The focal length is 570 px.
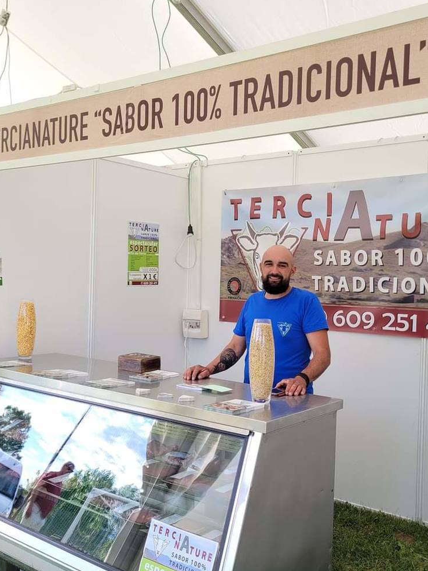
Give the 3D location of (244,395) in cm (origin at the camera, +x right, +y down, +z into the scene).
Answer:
(12, 44, 229)

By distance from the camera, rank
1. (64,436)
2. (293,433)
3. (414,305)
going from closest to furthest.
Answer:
(293,433) < (64,436) < (414,305)

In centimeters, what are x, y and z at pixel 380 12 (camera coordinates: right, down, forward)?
(100, -165, 345)

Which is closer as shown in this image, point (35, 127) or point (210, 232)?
point (35, 127)

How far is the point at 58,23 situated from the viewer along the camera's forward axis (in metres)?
4.47

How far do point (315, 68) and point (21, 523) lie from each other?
2.11 metres

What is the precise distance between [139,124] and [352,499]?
120 inches

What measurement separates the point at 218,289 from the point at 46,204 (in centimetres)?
163

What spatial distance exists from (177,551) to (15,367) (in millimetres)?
1377

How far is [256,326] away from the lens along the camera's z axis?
2.09 m

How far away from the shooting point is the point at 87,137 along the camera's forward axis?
2.25m

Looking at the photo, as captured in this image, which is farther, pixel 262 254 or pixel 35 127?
pixel 262 254

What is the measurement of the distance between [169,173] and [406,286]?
6.73ft

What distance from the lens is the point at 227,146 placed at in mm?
5124

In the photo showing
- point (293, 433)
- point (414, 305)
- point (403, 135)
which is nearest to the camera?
point (293, 433)

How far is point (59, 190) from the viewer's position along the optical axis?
3.63 m

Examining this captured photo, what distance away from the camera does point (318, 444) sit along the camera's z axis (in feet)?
7.14

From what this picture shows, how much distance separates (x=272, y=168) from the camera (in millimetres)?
4286

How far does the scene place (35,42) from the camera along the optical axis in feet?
15.8

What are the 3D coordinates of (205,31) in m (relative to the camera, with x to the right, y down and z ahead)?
(-0.06, -1.79, 4.07)

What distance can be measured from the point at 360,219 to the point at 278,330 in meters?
1.37

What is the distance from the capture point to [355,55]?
60.5 inches
